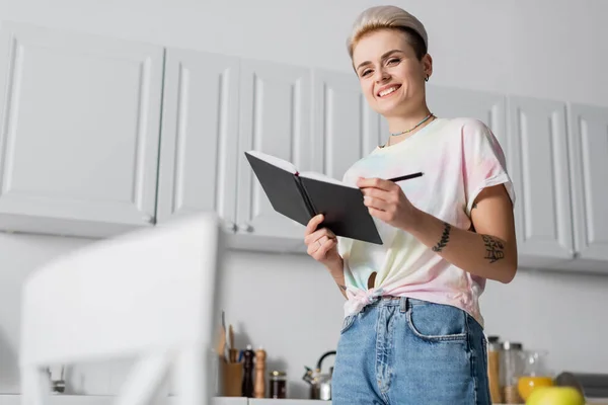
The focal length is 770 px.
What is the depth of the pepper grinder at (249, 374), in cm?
318.2
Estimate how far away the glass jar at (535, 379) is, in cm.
357.4
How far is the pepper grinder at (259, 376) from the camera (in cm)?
317.6
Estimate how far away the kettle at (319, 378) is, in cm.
325.2
